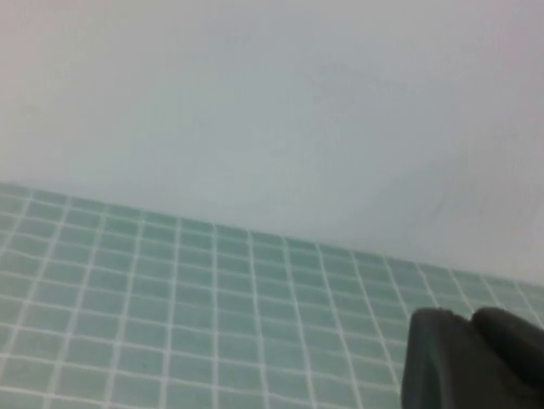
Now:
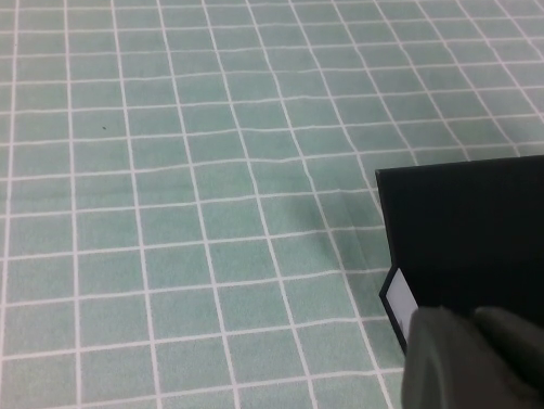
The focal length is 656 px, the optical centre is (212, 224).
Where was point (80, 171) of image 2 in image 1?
[113, 402]
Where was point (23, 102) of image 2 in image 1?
[79, 328]
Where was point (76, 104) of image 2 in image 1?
[124, 339]
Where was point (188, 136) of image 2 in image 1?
[218, 389]
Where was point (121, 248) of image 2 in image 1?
out of view
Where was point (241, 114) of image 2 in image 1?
[270, 379]
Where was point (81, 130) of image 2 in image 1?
[123, 363]
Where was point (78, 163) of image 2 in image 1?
[113, 393]
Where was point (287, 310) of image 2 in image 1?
out of view
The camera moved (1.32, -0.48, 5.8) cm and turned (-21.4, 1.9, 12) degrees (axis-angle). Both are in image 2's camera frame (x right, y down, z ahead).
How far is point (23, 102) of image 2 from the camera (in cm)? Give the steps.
Same point in image 1: (79, 328)
Lens distortion: small
Corrected for the turn = (79, 328) rotated by (21.4, -1.9, -12) degrees = (54, 110)
Parallax in x = 54 - 23 = 31 px
Pixels from centre = 54 - 212 = -158 px
Depth = (focal length * move right - pixels from centre * move ahead) / parallax = (656 * 1.32 - (-158) * 5.8) / 31 = (865.92 - (-916.4)) / 31 = 1782.32 / 31 = 57.5 cm
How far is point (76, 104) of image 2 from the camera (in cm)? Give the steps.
Same point in image 1: (124, 339)
Lens distortion: small
Corrected for the turn = (124, 339) rotated by (21.4, -1.9, -12) degrees = (102, 111)
Parallax in x = 102 - 76 = 26 px
Pixels from centre = 102 - 212 = -110 px
Depth = (focal length * move right - pixels from centre * move ahead) / parallax = (656 * 1.32 - (-110) * 5.8) / 26 = (865.92 - (-638)) / 26 = 1503.92 / 26 = 57.8 cm
